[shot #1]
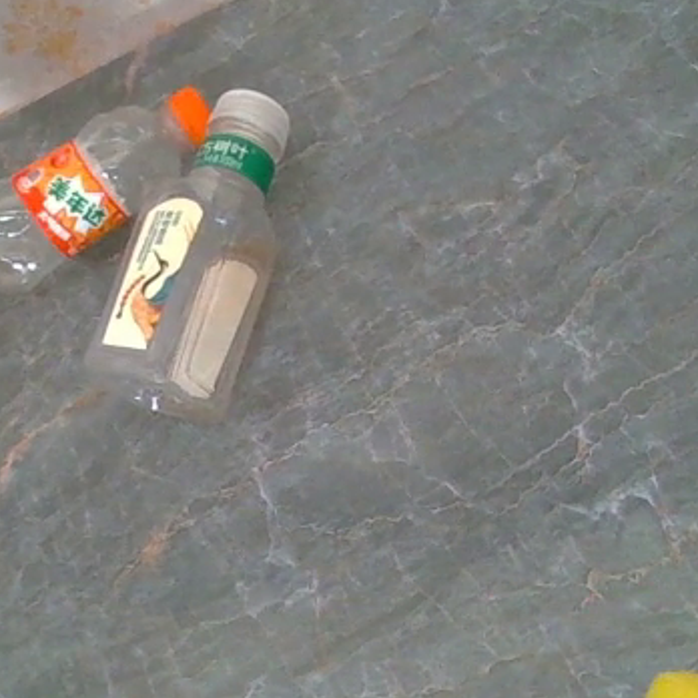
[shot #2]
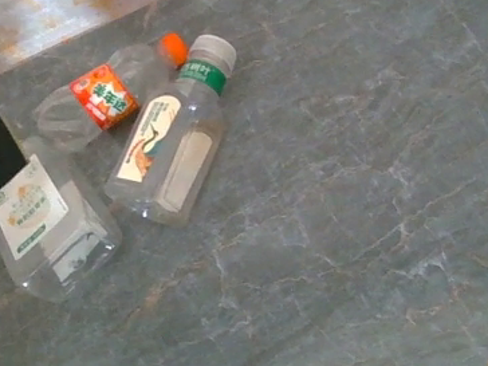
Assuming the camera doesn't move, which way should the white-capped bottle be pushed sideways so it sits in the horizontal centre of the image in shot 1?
right
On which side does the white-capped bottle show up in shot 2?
left
